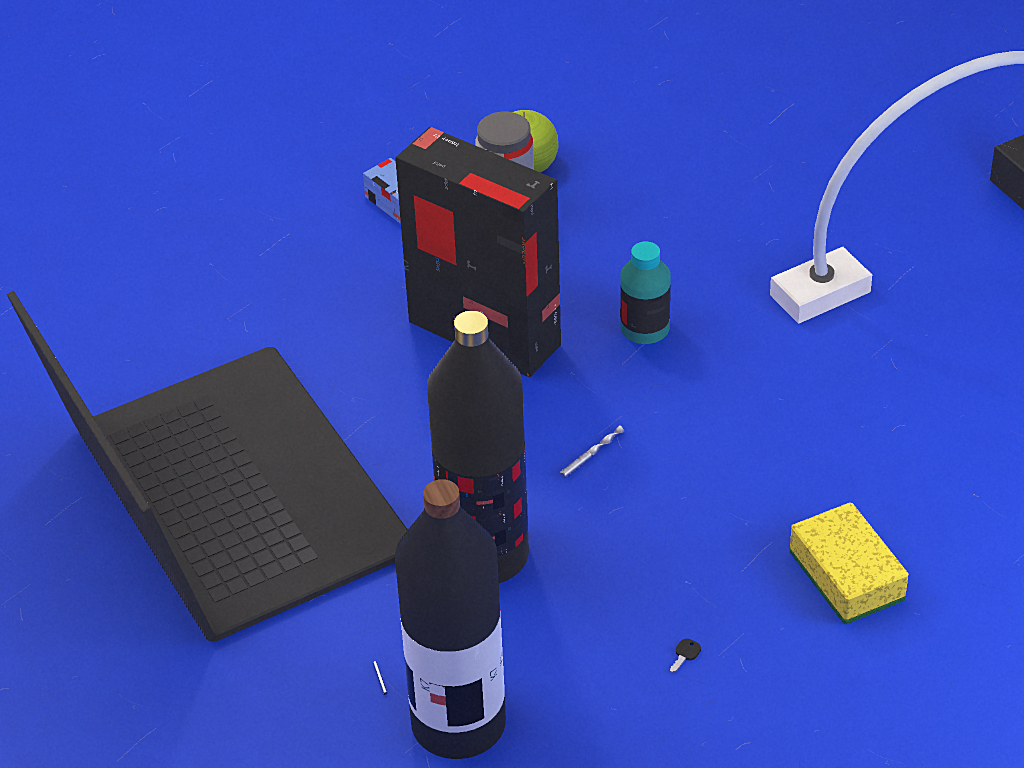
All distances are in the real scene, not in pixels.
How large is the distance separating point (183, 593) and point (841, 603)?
0.620 meters

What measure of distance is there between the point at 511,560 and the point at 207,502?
0.321 metres

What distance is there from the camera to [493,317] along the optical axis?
2.525m

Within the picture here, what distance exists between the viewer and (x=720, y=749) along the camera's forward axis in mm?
2203

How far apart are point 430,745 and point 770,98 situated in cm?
102.6

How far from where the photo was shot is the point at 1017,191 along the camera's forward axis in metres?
2.715

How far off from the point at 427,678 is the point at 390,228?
0.746 m

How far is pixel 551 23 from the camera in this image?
2998 mm

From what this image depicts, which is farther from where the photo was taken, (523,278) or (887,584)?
(523,278)

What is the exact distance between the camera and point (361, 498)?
2.422 metres

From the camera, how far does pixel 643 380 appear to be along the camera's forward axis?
2.546 meters

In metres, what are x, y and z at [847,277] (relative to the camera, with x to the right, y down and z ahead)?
(0.362, -0.115, 2.606)

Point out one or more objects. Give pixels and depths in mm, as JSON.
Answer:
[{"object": "key", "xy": [685, 652], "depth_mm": 2280}]

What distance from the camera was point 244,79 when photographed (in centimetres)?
293.7

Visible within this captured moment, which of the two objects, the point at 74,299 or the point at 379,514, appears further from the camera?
the point at 74,299

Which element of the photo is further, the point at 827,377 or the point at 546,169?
the point at 546,169

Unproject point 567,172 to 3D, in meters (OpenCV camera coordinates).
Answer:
(0.064, -0.245, 2.793)

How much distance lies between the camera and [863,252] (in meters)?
2.679
